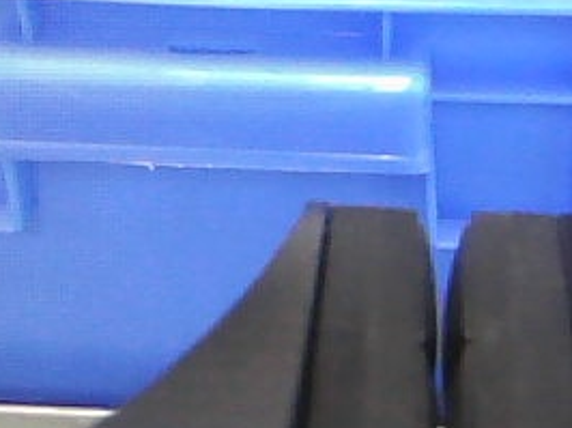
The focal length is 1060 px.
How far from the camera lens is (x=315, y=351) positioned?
0.328ft

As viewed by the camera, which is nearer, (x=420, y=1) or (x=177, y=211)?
(x=420, y=1)

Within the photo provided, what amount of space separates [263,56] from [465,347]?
0.537ft

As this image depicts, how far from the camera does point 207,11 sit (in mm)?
249

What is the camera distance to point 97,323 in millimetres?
331

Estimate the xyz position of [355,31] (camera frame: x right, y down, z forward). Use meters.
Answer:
(0.016, -0.043, 0.248)

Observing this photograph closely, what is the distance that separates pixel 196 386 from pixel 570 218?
52 mm

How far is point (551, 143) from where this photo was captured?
26.7 cm

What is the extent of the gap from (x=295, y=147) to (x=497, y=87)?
52mm

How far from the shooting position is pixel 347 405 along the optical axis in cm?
9.4

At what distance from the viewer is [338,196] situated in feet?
0.930

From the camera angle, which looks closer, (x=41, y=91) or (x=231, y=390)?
(x=231, y=390)

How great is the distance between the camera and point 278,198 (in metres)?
0.290

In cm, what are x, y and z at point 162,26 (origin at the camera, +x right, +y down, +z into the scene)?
(-3.0, -4.4, 25.4)

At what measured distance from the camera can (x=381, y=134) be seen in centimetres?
25.3

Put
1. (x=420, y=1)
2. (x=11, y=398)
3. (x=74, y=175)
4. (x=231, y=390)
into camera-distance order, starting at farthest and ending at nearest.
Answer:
1. (x=11, y=398)
2. (x=74, y=175)
3. (x=420, y=1)
4. (x=231, y=390)

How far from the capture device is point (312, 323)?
102mm

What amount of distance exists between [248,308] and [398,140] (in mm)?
156

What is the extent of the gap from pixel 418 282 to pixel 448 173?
17.1 centimetres

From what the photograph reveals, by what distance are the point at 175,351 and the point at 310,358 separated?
241 millimetres

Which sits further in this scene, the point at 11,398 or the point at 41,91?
the point at 11,398

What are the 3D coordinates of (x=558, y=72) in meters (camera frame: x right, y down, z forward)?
(0.066, -0.034, 0.251)

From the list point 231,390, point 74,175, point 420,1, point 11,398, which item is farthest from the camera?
point 11,398
